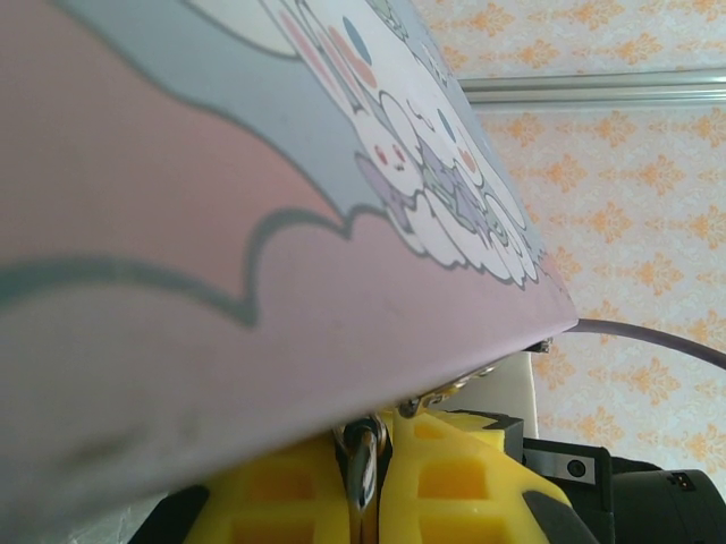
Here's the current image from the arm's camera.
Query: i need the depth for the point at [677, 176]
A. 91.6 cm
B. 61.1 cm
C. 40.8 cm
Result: B
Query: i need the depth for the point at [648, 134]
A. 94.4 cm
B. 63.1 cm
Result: B
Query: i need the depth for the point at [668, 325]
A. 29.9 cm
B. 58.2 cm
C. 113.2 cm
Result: B
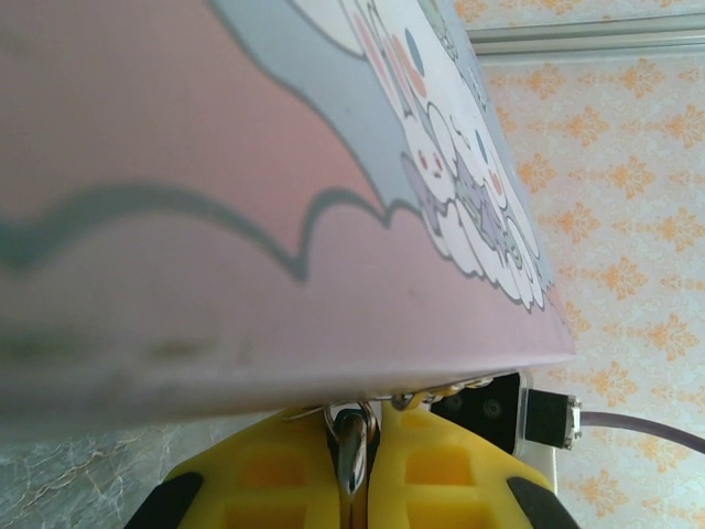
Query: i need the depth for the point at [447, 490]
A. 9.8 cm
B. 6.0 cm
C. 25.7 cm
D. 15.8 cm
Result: B
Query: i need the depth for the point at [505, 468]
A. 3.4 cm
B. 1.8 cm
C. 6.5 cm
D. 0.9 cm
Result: C
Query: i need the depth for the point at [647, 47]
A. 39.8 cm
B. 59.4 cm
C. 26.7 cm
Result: B
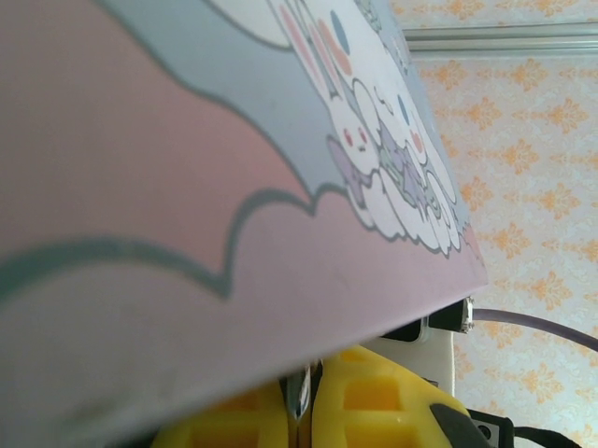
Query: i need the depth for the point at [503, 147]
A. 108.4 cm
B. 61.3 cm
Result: B
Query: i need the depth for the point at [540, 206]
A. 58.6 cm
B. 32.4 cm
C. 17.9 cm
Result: A
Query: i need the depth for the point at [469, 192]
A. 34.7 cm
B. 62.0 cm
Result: B
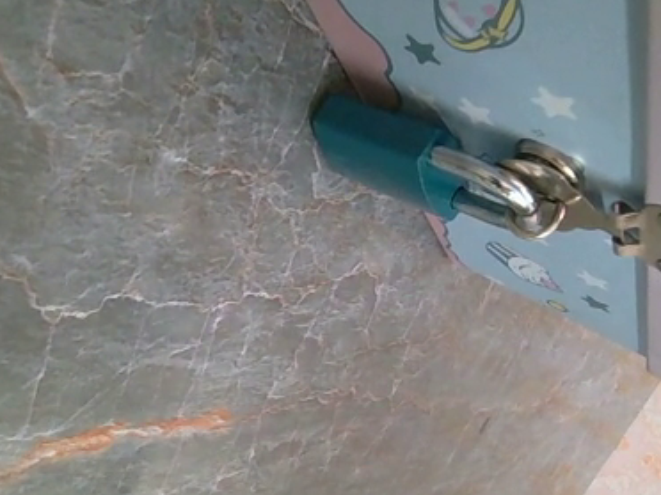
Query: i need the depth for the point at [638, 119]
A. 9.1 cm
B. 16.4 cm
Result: A
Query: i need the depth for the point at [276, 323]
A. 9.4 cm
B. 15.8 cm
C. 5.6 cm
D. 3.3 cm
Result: B
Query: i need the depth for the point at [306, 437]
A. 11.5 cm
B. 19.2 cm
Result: B
